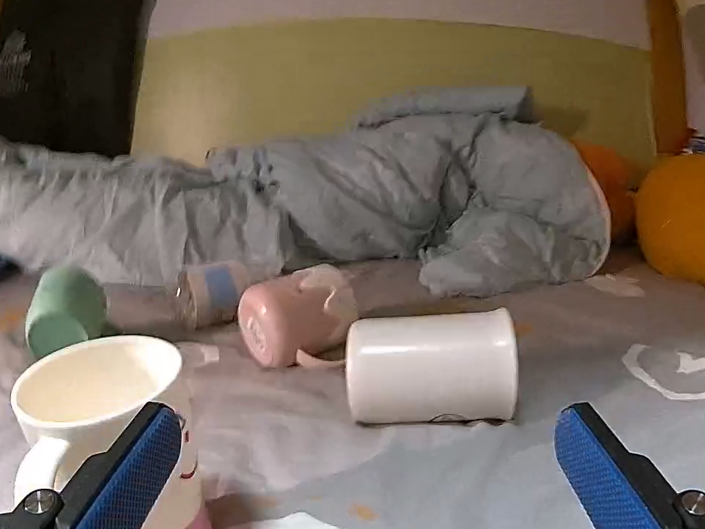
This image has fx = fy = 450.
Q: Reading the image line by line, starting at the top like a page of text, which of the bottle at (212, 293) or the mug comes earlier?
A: the bottle
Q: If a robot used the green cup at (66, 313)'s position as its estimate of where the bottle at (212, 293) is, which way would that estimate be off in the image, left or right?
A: left
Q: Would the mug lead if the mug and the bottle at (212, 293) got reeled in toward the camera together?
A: yes
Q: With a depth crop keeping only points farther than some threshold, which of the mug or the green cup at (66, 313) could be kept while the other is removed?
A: the green cup
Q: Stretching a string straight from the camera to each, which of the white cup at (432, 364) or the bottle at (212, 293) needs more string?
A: the bottle
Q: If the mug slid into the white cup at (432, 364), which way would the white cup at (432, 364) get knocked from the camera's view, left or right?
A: right
